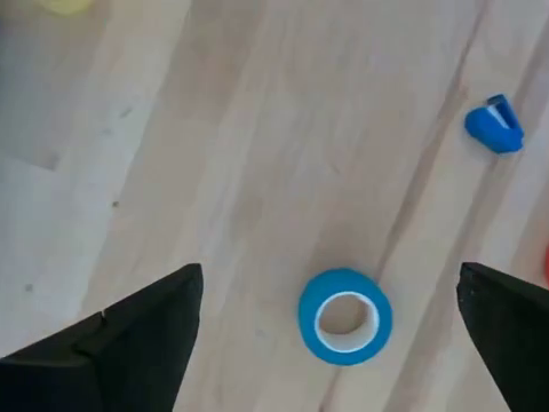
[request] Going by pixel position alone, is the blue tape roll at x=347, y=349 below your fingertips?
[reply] Yes.
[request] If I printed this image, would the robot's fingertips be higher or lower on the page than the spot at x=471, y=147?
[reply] The robot's fingertips are lower in the image.
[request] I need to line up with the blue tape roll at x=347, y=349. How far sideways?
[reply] It's 2.6 cm right.
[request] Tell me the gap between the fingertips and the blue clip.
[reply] Something like 20.0 cm.
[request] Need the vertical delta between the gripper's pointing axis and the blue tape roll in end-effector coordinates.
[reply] You need 11.6 cm down.
